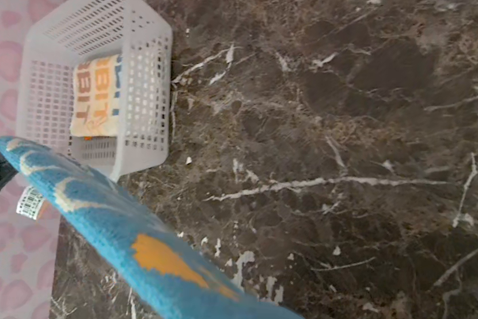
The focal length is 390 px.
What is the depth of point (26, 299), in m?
0.809
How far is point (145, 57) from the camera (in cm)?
50.8
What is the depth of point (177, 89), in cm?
55.6
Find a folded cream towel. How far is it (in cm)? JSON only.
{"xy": [95, 96], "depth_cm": 66.3}
